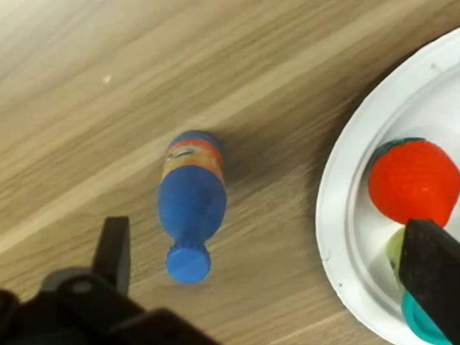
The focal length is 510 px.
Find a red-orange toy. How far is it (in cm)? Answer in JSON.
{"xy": [415, 182], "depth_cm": 24.7}
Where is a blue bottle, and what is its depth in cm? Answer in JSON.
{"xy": [192, 199], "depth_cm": 22.2}
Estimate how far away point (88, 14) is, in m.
0.270
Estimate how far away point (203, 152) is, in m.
0.261
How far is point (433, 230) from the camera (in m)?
0.143
